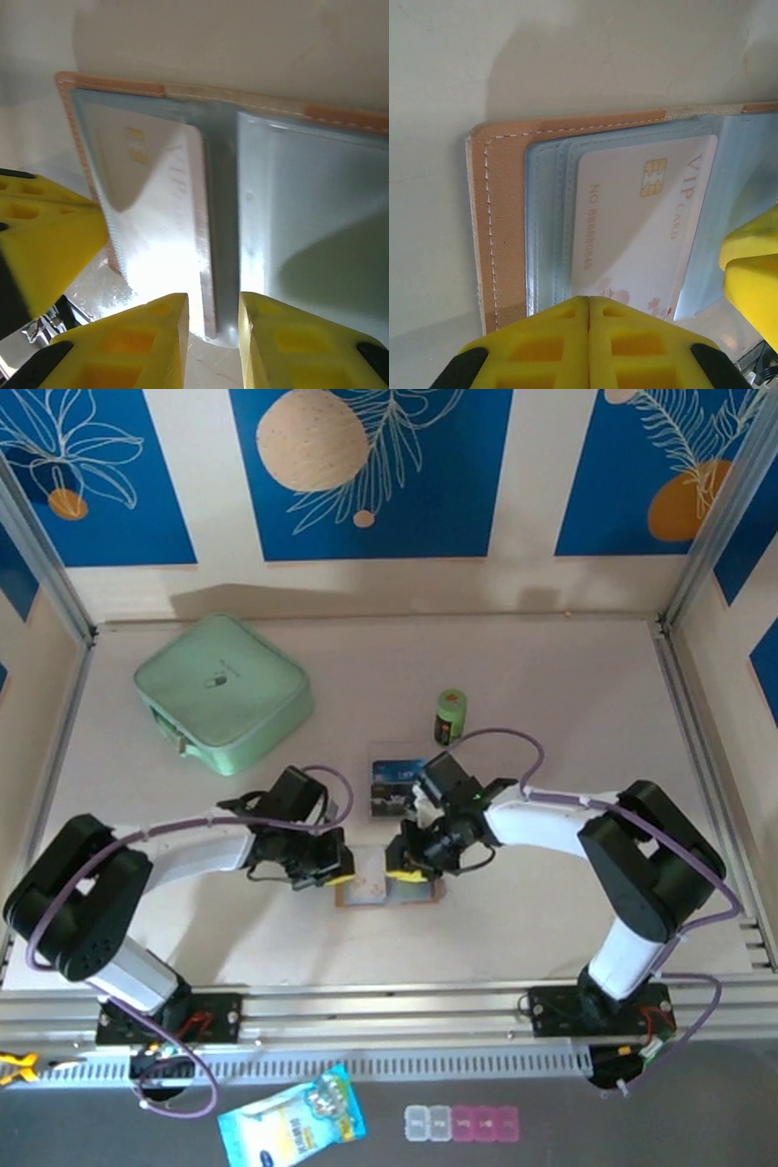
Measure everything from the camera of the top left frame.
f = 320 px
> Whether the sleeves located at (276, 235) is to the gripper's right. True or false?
True.
